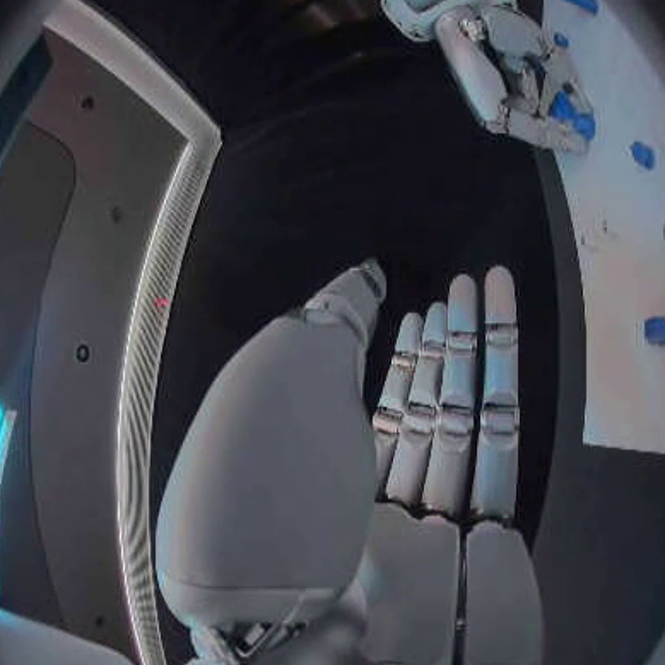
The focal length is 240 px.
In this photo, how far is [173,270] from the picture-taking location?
1126mm

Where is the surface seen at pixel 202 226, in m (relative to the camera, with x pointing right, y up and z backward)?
(-0.693, 0.470, -1.108)

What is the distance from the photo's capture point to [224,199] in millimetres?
1060

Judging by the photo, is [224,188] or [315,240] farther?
[224,188]

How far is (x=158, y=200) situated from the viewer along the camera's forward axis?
42.43 inches

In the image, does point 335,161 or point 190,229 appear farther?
point 190,229

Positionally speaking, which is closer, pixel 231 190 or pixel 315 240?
pixel 315 240

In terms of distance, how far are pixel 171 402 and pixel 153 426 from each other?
0.259m

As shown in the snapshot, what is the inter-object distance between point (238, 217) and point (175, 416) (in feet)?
2.591

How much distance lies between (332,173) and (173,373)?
100.6 cm

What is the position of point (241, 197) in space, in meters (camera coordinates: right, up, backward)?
(-0.420, 0.513, -0.990)

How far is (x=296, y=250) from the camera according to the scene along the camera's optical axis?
2.532 feet

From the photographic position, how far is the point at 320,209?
2.510 feet

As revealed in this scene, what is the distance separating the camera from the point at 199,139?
120.4cm

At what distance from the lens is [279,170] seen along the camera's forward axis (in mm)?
914

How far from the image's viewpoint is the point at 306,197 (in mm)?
806

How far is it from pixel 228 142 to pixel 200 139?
0.216 meters

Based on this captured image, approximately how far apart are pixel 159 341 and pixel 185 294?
268mm

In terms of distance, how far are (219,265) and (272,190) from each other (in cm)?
34.4

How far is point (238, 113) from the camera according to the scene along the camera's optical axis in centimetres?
117.8

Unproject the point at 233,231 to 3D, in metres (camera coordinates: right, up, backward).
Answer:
(-0.437, 0.366, -0.958)
